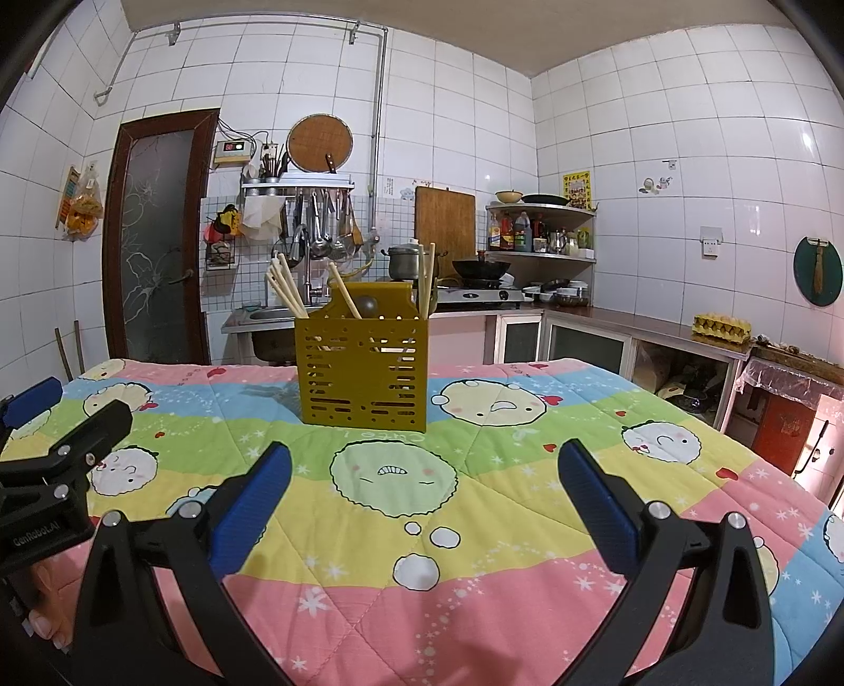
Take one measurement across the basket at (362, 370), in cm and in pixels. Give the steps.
Real size: about 15.2 cm
Opposite edges: (296, 355), (427, 357)
Apparent size = sqrt((427 - 296)^2 + (357 - 355)^2) = 131 px
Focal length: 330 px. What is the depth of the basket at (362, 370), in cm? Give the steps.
Depth = focal length * real size / apparent size = 330 * 15.2 / 131 = 38.3 cm
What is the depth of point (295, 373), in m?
0.511
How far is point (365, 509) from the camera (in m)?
0.232
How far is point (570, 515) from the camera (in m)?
0.212
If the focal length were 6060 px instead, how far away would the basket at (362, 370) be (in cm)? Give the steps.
Depth = focal length * real size / apparent size = 6060 * 15.2 / 131 = 703.1 cm
